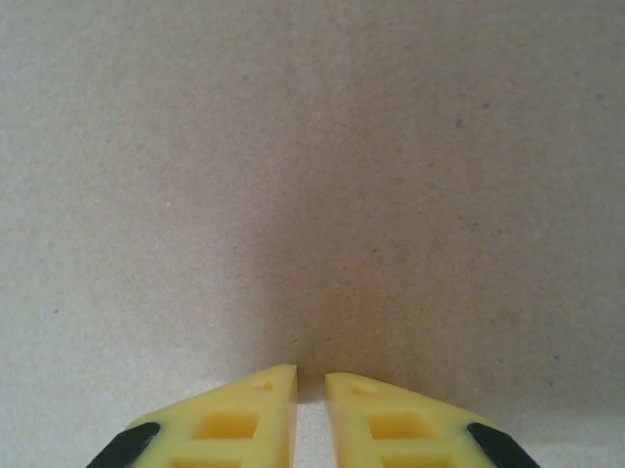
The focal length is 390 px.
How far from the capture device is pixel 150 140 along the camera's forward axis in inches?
3.10

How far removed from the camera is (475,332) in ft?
0.26

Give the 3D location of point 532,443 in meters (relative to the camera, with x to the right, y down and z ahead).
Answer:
(0.049, 0.046, 0.085)

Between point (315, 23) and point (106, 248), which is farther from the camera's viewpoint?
point (106, 248)

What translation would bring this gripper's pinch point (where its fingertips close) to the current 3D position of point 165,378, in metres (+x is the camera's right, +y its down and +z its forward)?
(-0.041, 0.003, 0.011)

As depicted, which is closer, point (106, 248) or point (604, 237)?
point (604, 237)

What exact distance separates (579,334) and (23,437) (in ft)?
0.55

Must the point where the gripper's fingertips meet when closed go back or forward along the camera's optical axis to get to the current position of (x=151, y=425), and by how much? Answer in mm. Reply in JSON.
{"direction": "back", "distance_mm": 30}

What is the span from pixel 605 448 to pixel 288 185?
0.09 m

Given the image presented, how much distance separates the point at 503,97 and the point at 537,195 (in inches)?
0.71

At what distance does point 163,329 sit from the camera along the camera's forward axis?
0.319ft

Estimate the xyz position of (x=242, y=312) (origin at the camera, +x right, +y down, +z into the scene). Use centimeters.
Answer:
(-1.6, 1.8, 8.9)

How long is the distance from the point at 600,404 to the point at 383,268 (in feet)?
0.17

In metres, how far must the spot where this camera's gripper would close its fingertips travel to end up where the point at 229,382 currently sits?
0.02

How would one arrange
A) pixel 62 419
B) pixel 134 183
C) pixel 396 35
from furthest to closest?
pixel 62 419 > pixel 134 183 > pixel 396 35

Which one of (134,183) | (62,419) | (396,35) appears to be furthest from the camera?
(62,419)

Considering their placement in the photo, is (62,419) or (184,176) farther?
(62,419)

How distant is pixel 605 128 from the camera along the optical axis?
0.06m

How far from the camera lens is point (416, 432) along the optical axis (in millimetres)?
70

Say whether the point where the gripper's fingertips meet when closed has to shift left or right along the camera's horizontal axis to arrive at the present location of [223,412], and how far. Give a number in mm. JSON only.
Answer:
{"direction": "left", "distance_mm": 17}

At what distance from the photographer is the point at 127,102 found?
7.7 centimetres

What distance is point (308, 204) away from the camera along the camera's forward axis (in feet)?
0.25

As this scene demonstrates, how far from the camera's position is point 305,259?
8.1cm

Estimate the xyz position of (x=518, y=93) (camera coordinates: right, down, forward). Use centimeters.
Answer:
(3.3, -2.3, 6.1)

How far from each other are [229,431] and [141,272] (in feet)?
0.14

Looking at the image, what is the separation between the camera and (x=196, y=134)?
0.08 metres

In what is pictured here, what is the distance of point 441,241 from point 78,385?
11.2 centimetres
